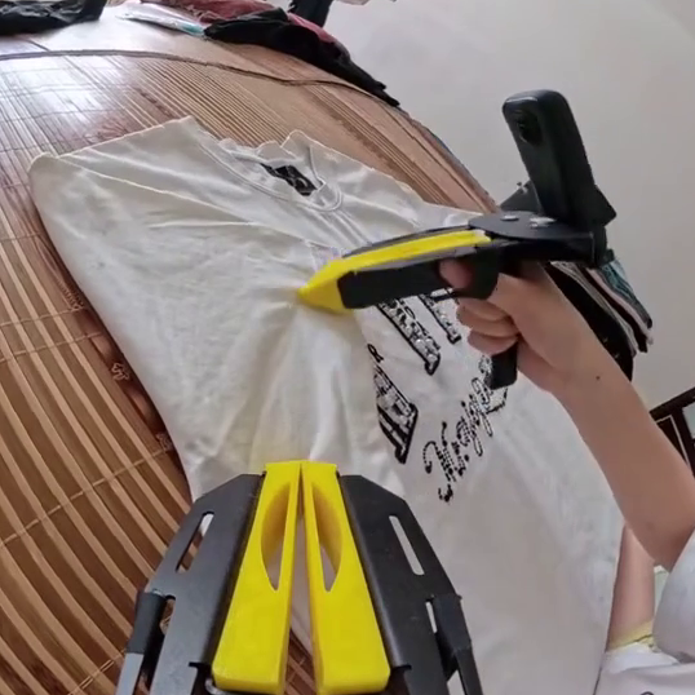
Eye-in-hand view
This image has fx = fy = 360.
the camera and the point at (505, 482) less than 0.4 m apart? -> no
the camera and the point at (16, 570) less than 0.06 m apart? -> no
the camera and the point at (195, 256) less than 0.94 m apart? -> yes
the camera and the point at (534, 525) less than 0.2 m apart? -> no
